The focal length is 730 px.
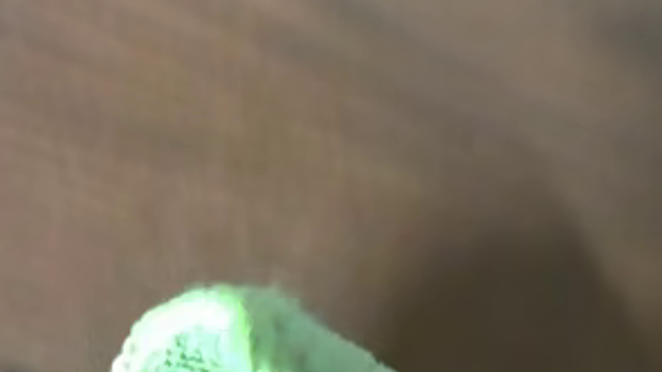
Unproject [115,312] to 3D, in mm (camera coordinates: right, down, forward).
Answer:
(-43, 26, 161)

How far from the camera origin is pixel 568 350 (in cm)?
14.7

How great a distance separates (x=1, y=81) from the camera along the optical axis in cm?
18.7

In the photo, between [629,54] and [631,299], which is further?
[629,54]

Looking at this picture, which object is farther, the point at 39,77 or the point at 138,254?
the point at 39,77

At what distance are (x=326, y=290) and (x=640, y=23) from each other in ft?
0.348

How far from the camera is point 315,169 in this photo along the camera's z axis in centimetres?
17.0

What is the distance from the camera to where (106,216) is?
17.0cm

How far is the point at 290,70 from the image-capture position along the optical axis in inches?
7.17

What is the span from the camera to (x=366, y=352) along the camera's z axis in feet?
0.495

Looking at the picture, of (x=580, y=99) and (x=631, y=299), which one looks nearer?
(x=631, y=299)

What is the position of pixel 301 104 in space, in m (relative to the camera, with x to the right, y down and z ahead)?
(-0.006, -0.019, 0.178)

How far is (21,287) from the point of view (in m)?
0.165

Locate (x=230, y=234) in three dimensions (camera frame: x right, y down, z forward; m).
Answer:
(-0.021, 0.011, 0.166)

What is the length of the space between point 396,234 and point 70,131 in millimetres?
79

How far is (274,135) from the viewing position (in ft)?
0.574

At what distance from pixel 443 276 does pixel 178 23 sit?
3.62 inches

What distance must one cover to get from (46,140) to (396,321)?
0.090 meters

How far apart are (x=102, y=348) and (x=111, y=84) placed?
6.3 cm

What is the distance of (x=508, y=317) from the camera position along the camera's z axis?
15.2cm
